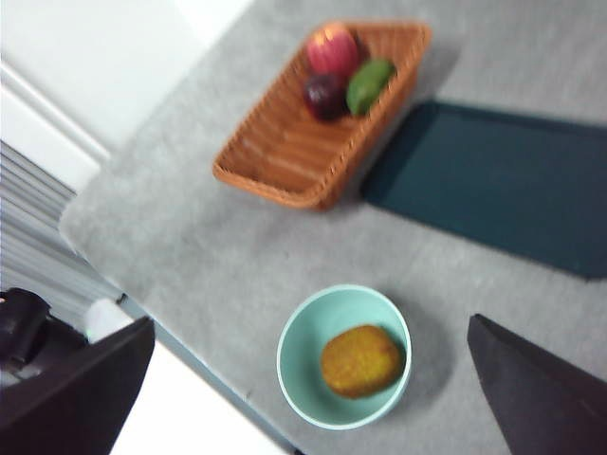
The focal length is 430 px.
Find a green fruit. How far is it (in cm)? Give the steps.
Location: (365, 85)
Endpoints: (349, 109), (383, 59)
Apparent size = √((383 − 349)² + (109 − 59)²) = 60 px
Real size ≈ 7.2 cm
Distance from the camera = focal length × real size / apparent size = 430 × 7.2 / 60 = 51.6 cm
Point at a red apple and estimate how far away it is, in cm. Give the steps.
Location: (332, 49)
Endpoints: (321, 29), (345, 77)
Apparent size = √((345 − 321)² + (77 − 29)²) = 54 px
Real size ≈ 7.4 cm
Distance from the camera = focal length × real size / apparent size = 430 × 7.4 / 54 = 58.9 cm
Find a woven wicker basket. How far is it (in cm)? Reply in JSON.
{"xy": [296, 160], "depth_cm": 57.2}
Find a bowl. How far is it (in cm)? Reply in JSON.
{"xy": [342, 307], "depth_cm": 39.8}
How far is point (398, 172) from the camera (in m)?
0.497
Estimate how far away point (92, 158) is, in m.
1.415
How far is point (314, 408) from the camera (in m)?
0.359
